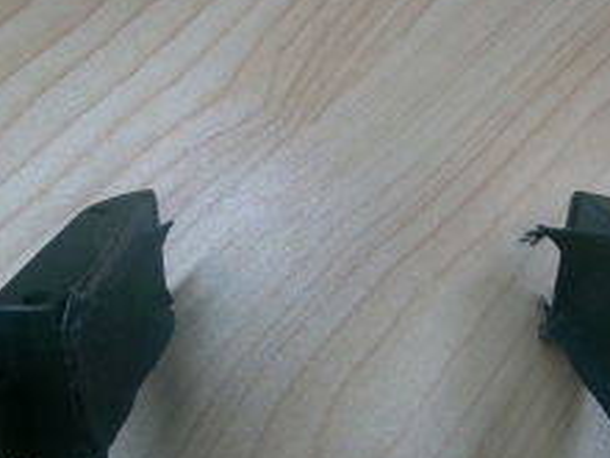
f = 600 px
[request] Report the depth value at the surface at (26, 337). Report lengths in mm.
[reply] 65mm
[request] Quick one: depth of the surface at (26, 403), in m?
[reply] 0.067m
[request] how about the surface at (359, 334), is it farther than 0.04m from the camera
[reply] Yes
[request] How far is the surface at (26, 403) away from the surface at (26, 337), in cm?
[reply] 0.8cm
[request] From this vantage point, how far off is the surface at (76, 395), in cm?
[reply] 6.7cm
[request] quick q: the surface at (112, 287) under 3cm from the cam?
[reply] No
